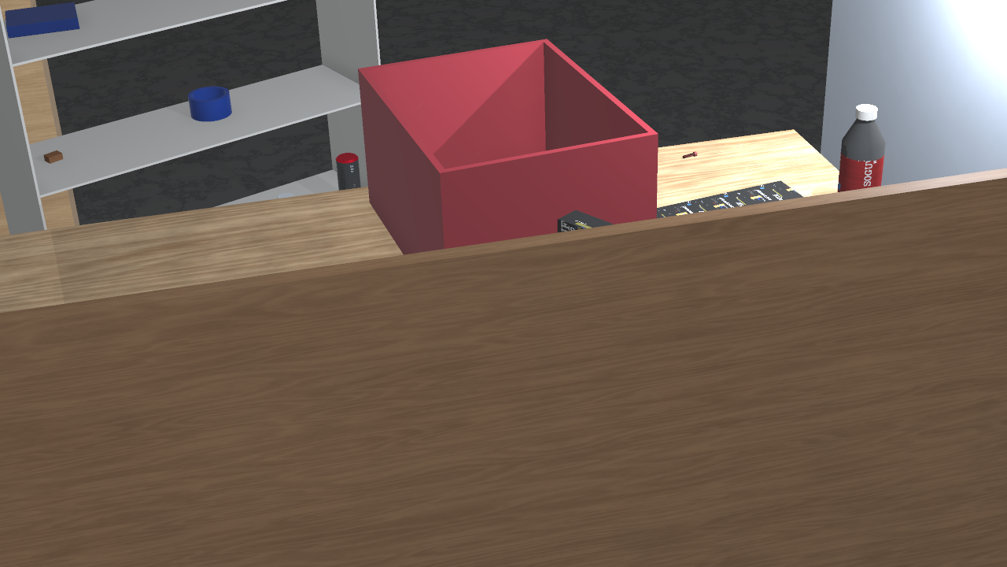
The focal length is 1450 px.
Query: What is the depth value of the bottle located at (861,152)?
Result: Roughly 2.08 m.
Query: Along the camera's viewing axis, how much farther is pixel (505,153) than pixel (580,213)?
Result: Roughly 0.46 m.
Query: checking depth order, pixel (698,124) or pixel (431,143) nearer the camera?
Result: Pixel (431,143).
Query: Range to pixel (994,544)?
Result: Roughly 1.67 m.
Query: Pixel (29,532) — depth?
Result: Roughly 1.35 m.
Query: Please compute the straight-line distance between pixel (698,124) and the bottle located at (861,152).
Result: Roughly 2.49 m.
